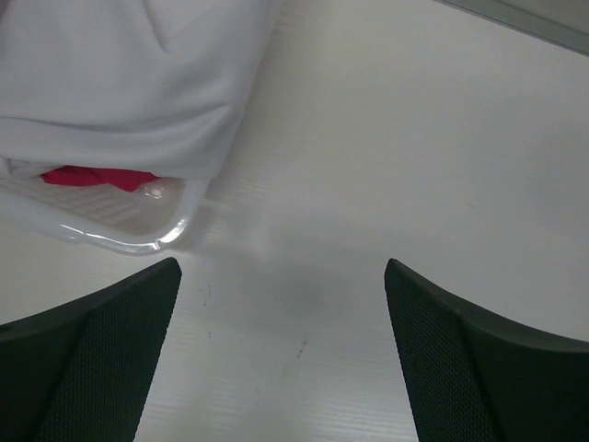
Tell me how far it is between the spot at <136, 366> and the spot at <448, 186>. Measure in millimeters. 364 millimeters
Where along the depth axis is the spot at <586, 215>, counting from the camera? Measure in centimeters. 41.6 centimeters
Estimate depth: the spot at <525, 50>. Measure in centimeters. 41.3 centimeters
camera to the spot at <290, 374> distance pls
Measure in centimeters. 35.8 centimeters
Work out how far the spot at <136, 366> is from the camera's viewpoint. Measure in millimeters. 110 millimeters
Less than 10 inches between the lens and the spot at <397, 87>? No
